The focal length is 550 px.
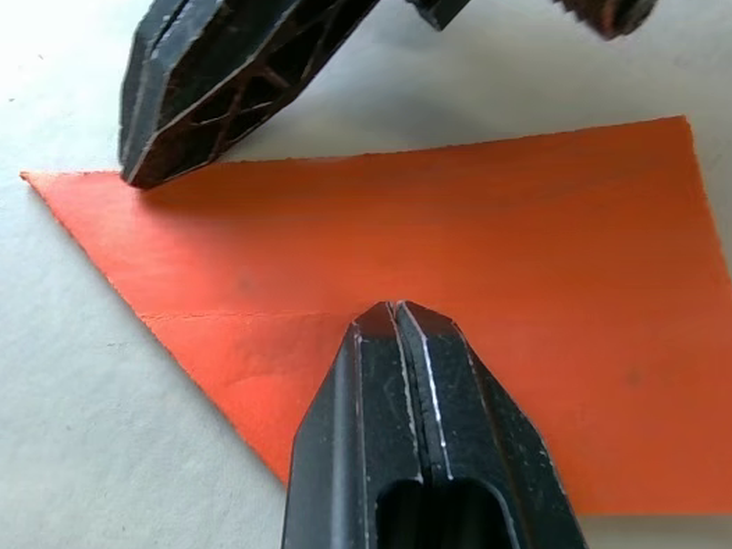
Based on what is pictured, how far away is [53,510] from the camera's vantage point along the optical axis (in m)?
0.089

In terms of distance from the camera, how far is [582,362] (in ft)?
0.305

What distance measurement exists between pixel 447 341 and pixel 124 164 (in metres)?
0.077

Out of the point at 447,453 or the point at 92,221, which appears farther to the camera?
the point at 92,221

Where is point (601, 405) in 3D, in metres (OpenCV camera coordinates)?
(0.039, 0.021, 0.090)

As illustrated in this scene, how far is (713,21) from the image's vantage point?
0.127 m

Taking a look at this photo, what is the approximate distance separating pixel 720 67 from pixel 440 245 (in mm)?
77

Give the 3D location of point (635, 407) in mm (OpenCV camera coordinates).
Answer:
(44, 22, 89)

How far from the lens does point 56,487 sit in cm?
9.1

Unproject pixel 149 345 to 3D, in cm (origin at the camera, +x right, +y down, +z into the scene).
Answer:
(-4.0, 1.3, 10.1)

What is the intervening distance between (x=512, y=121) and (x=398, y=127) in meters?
0.024

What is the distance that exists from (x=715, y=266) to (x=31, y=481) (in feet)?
0.419

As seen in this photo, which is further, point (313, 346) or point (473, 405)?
point (313, 346)

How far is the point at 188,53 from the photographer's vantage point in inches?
3.56

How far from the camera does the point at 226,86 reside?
9.7 centimetres

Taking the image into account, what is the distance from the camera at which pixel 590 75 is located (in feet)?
0.394

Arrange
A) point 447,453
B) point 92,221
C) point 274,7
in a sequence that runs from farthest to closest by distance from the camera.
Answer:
1. point 92,221
2. point 274,7
3. point 447,453

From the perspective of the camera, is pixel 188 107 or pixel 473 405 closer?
pixel 473 405

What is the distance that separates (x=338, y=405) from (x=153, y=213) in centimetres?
6.6

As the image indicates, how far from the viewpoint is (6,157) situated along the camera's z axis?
12.2cm

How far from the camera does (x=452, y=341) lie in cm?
7.4

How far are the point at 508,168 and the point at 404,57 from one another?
3.8cm

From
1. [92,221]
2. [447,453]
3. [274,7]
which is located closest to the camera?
[447,453]
